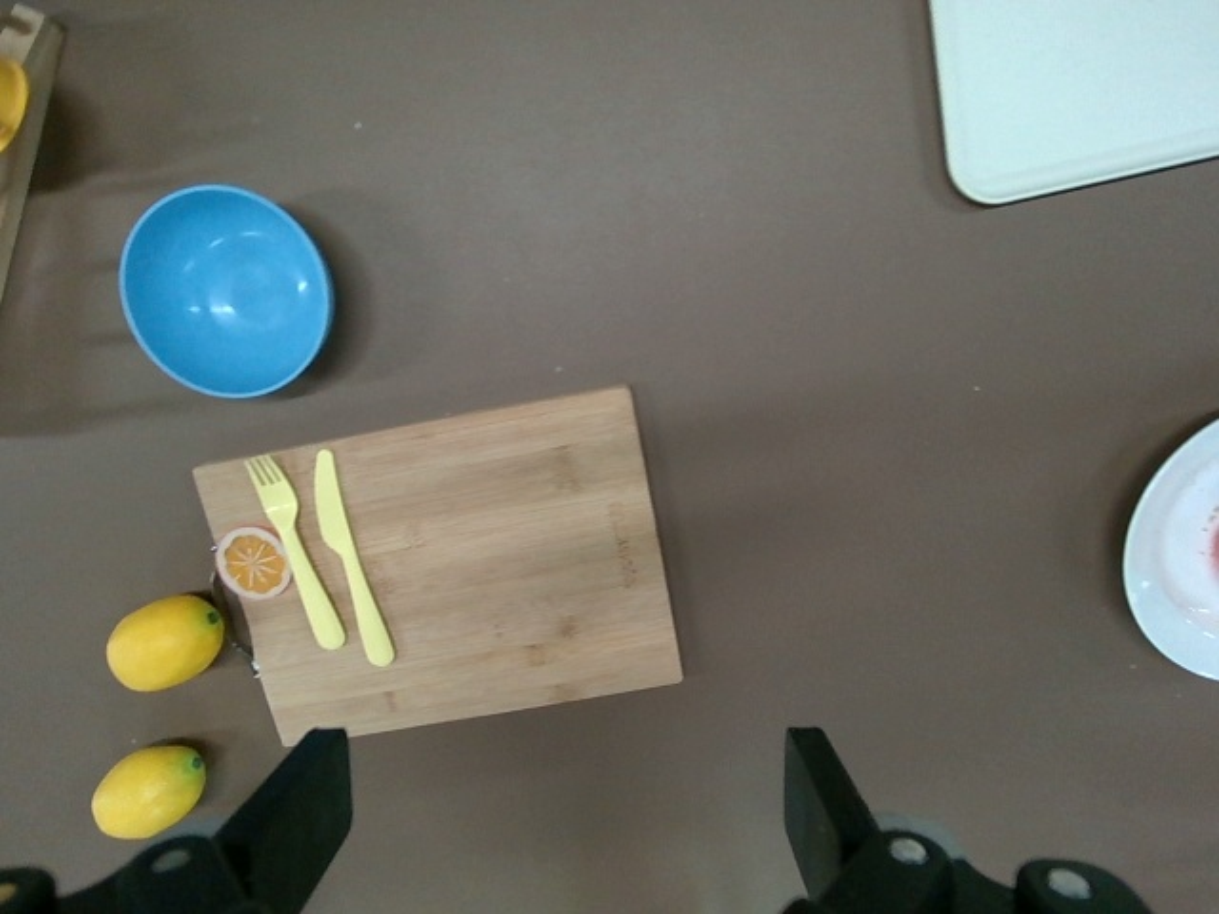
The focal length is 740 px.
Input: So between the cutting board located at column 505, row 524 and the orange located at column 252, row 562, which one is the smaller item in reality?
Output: the orange
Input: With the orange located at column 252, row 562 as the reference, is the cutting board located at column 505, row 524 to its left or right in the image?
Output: right
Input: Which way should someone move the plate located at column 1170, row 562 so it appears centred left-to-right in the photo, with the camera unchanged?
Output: left
